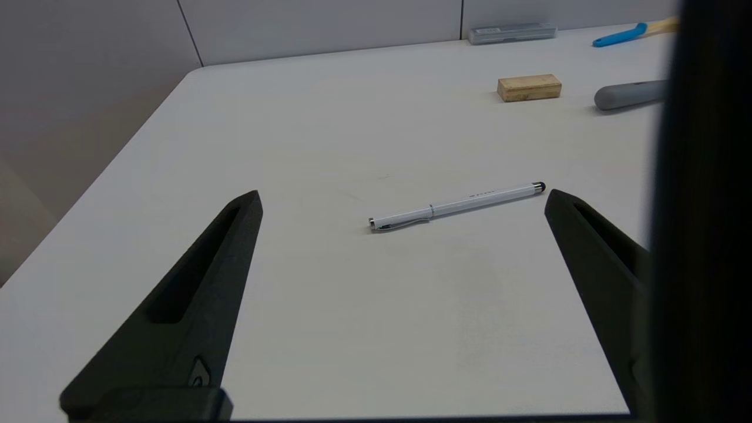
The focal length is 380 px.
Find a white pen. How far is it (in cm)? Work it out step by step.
Pixel: (492, 197)
Edge pixels: (370, 226), (545, 185)
Size in the image = √((545 - 370)² + (226 - 185)²) = 180 px
Actual size ≈ 14.0 cm
Distance = focal length · actual size / size in the image = 380 · 14.0 / 180 = 29.6 cm
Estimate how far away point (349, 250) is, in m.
0.268
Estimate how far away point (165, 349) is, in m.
0.066
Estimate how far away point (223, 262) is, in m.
0.087
